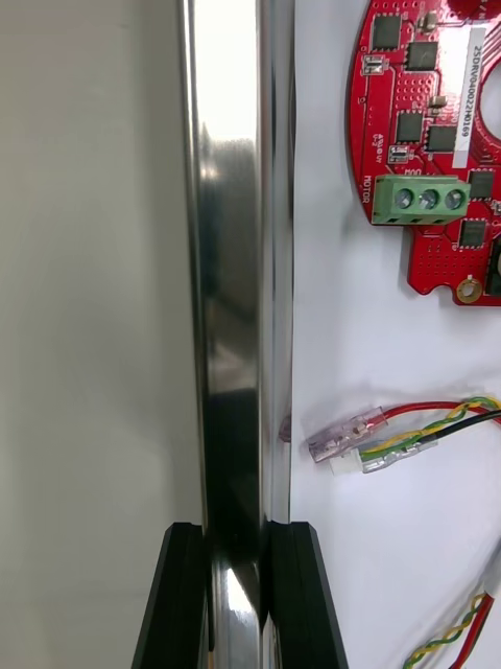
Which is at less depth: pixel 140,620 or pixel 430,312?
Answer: pixel 430,312
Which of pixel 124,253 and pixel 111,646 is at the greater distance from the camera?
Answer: pixel 111,646
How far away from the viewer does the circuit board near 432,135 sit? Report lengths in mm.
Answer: about 98 millimetres
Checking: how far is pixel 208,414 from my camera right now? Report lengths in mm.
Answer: about 75 millimetres
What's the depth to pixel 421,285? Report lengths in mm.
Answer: about 108 millimetres
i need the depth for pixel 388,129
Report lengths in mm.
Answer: about 97 millimetres
